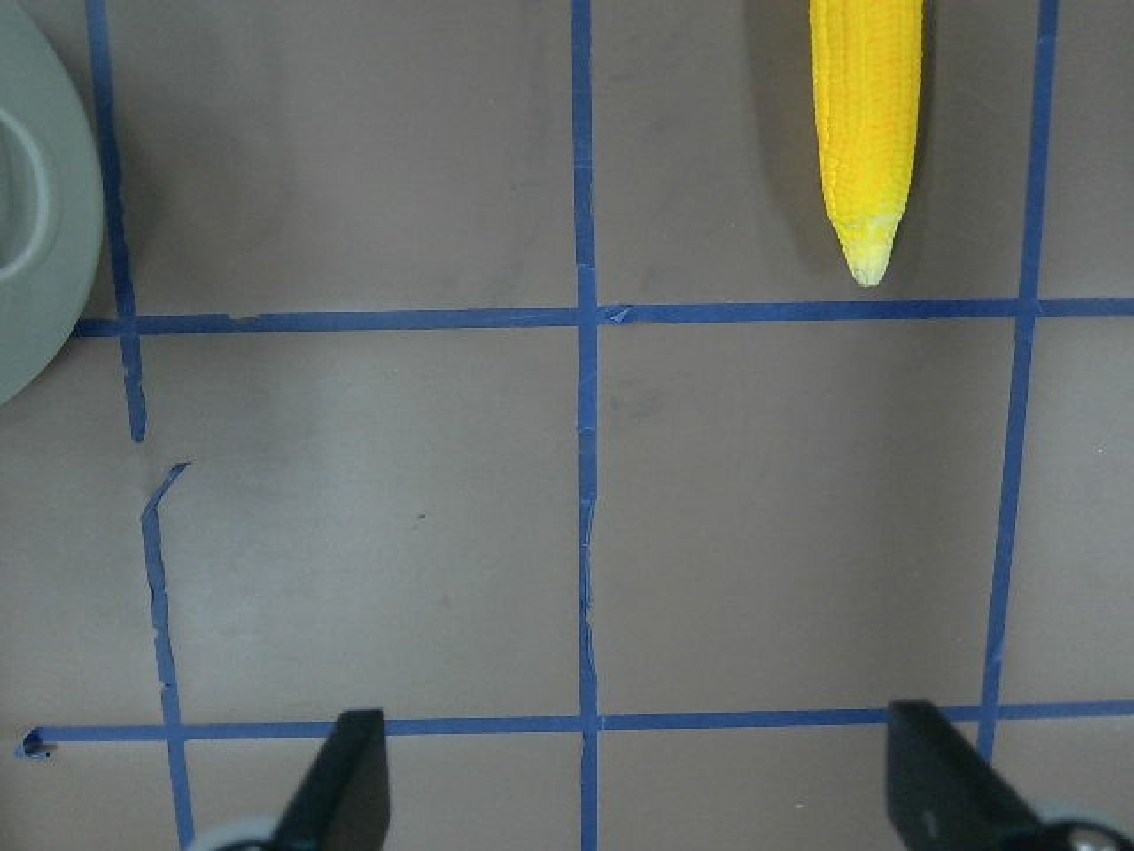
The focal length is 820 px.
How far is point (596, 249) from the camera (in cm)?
43.2
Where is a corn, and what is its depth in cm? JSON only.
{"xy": [863, 39], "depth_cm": 37.2}
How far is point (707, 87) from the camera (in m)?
0.417
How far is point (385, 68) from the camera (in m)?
0.412
